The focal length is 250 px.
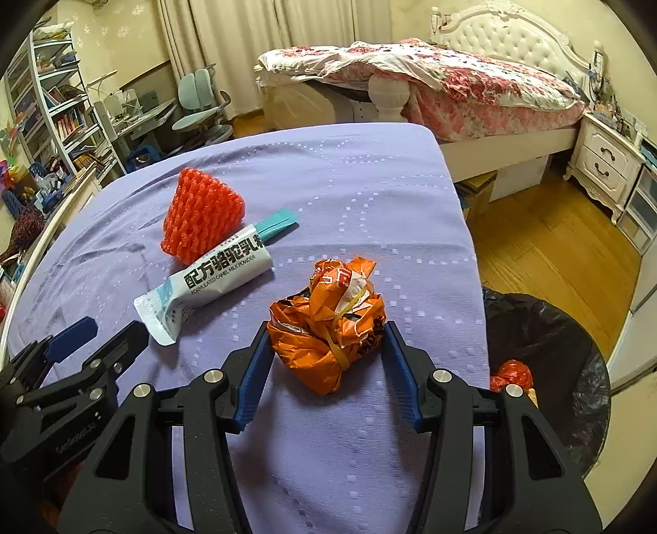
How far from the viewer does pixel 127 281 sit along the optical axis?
0.608 feet

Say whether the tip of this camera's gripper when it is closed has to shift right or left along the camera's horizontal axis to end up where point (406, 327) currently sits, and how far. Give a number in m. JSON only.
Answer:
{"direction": "right", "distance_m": 0.038}

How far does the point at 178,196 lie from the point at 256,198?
0.079 meters

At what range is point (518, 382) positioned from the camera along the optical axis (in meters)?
0.221

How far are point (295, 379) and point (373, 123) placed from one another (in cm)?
32.5

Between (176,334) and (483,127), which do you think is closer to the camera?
(176,334)

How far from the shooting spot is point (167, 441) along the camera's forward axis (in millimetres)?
55

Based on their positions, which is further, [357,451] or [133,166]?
[133,166]

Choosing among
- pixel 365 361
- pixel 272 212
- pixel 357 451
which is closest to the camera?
pixel 357 451

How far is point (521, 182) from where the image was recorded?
1008mm

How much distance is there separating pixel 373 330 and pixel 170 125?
2774 millimetres

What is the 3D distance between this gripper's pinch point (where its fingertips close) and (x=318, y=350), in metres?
0.030

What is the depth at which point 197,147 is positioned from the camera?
75.05 inches

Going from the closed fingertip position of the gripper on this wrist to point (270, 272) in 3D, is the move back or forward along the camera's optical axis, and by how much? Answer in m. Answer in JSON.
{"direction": "forward", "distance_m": 0.034}

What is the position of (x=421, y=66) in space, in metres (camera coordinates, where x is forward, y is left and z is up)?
(0.443, -0.222, 0.481)

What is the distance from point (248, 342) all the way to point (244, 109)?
9.516 ft

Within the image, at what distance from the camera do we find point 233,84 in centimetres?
199.9

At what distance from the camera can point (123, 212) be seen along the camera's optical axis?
0.282m

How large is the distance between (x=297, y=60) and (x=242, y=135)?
4.715ft

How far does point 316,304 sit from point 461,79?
730mm

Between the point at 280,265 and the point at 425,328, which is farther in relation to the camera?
the point at 280,265

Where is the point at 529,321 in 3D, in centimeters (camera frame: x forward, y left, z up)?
(24.4, -25.5, -7.1)

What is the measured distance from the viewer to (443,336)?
0.381 feet

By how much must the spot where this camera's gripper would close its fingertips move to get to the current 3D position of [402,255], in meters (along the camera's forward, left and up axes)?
(0.024, -0.044, 0.043)

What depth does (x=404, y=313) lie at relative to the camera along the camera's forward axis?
0.129 metres

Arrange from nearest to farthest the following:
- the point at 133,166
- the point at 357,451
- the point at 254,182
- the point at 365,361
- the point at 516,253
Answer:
1. the point at 357,451
2. the point at 365,361
3. the point at 254,182
4. the point at 516,253
5. the point at 133,166

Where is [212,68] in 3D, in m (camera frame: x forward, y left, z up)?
(1.668, 1.116, 1.874)
